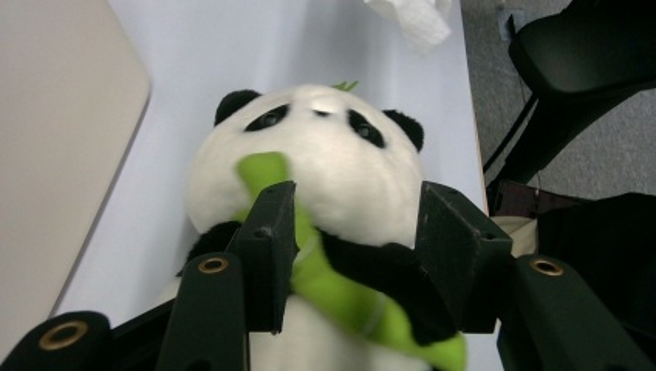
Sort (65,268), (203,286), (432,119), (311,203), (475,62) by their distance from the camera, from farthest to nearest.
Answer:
1. (475,62)
2. (432,119)
3. (65,268)
4. (311,203)
5. (203,286)

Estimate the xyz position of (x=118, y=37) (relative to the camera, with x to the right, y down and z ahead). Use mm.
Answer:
(-145, -102, 230)

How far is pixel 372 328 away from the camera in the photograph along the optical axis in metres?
0.126

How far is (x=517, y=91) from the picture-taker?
1.194m

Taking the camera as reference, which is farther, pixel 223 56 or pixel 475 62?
pixel 475 62

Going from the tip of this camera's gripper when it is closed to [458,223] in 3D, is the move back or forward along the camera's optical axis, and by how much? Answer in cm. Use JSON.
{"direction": "back", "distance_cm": 3.4}

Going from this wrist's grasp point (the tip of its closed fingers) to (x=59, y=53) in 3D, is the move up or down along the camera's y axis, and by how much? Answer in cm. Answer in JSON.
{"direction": "up", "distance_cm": 8.0}

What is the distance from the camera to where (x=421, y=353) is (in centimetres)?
11.9

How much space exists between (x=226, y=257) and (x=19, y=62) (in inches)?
6.74

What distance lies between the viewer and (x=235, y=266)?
68 millimetres

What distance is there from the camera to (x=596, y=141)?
1.113 m

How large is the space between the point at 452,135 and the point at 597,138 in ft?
3.789

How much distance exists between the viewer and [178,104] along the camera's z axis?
0.286 meters

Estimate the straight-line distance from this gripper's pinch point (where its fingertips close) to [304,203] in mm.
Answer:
45

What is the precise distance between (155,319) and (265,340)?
0.133 feet

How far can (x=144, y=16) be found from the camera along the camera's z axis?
1.047 ft

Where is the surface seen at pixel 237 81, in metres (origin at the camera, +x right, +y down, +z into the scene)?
(-0.080, -0.093, 0.297)

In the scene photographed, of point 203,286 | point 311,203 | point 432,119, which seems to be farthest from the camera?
point 432,119

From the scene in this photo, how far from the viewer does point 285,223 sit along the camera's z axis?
0.286ft

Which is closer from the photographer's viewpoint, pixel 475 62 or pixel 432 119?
pixel 432 119

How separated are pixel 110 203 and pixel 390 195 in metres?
0.213

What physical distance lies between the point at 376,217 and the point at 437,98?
7.35 inches

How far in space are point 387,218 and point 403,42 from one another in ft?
0.748

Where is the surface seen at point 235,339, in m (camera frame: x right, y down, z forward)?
(-0.014, 0.023, 0.051)

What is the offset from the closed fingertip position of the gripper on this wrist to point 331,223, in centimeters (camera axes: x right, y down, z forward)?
(-0.8, 1.0, 4.2)

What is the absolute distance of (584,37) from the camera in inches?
11.97

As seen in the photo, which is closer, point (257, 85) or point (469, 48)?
point (257, 85)
